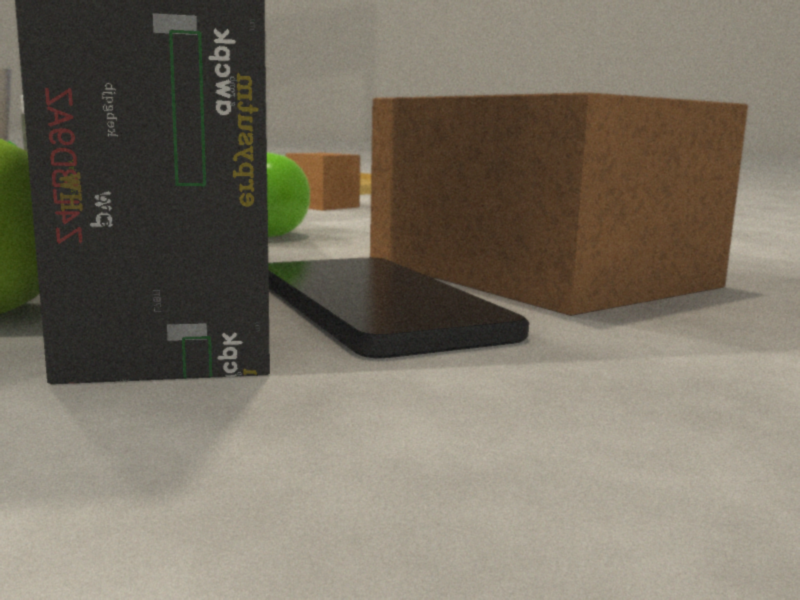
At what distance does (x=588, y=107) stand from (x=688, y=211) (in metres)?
0.086

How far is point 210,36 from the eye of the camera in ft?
0.662

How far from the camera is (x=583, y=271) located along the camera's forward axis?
30.8 cm

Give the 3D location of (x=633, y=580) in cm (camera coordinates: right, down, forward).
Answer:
(4.0, 4.8, 12.8)

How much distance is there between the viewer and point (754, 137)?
313.4 cm

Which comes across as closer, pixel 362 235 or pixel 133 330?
pixel 133 330

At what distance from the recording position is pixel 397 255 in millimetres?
403

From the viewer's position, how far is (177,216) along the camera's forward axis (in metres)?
0.210

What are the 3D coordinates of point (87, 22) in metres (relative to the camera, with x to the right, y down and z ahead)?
(-0.081, -0.072, 0.195)

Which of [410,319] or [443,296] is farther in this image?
[443,296]

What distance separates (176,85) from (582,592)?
160 millimetres

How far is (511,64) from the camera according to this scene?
3.367m

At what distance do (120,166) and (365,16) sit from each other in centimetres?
356.1

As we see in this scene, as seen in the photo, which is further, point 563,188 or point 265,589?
point 563,188

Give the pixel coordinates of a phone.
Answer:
(392, 308)

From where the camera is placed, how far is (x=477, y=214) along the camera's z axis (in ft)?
1.140

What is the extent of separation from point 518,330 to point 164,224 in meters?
0.125

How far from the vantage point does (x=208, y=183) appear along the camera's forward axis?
0.210 meters
